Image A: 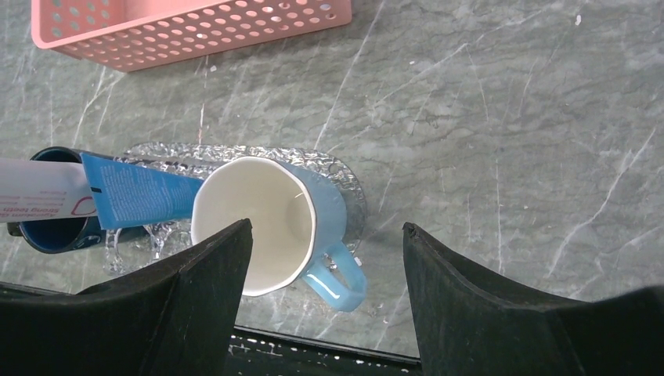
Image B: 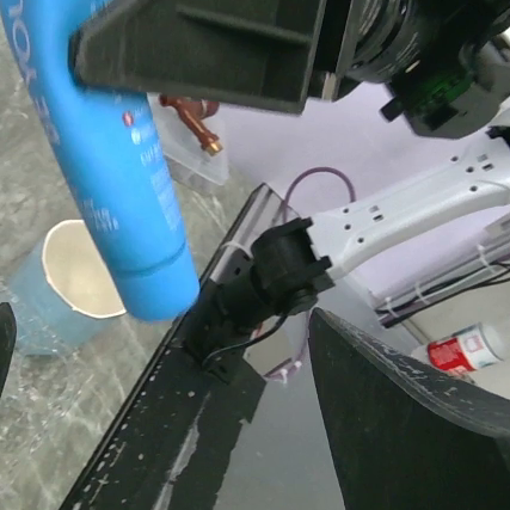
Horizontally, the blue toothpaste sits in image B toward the left.
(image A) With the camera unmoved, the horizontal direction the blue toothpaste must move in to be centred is right.
